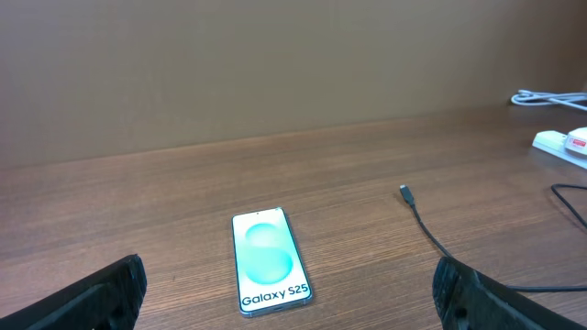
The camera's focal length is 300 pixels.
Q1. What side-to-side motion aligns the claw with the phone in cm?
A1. left 2.2

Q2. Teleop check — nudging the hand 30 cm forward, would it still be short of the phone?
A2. nope

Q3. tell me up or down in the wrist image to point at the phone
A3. down

